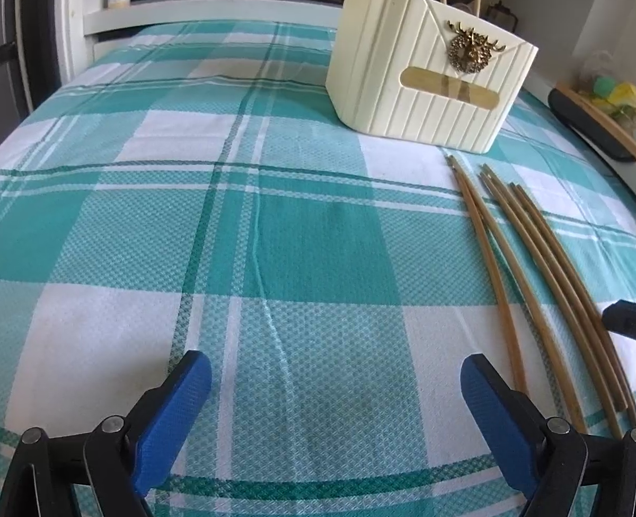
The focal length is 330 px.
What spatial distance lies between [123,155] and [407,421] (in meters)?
0.23

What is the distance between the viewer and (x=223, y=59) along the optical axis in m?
0.35

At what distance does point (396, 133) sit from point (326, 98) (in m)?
0.09

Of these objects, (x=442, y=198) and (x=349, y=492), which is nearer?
(x=349, y=492)

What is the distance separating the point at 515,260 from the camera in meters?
0.18

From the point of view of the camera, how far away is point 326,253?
0.16 metres

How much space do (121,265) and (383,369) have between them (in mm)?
129

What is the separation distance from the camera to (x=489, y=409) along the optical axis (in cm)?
8.2

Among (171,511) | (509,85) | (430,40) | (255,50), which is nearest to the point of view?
(171,511)

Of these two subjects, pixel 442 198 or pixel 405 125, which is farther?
pixel 405 125

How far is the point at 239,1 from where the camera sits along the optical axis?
47.5 centimetres

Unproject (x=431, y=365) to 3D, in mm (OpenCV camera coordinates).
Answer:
(49, 46, 131)

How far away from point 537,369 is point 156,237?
0.677 ft

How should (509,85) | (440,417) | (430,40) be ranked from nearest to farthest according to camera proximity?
(440,417), (430,40), (509,85)

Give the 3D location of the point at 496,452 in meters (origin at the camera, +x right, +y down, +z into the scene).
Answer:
(0.051, 0.056, 0.072)

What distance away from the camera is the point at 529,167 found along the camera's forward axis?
0.30 m

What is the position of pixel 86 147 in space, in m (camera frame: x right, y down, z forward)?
(-0.178, -0.086, 0.194)

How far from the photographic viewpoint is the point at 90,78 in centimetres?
28.9

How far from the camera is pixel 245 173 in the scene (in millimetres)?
195

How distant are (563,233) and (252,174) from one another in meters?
0.26

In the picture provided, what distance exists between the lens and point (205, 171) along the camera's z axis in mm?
191

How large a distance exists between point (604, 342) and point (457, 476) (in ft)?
0.49

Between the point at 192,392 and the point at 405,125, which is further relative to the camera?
the point at 405,125
